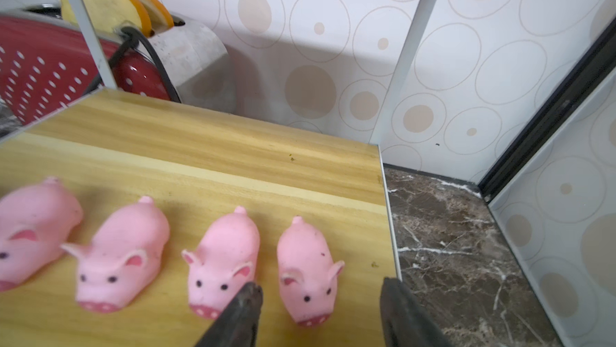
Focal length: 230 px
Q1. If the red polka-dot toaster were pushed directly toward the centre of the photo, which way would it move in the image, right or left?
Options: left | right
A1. right

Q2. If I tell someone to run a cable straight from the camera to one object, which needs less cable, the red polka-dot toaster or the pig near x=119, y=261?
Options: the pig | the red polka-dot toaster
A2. the pig

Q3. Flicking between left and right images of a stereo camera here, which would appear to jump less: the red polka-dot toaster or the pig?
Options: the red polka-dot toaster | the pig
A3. the red polka-dot toaster

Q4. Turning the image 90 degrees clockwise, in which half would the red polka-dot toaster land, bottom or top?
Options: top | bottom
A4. top

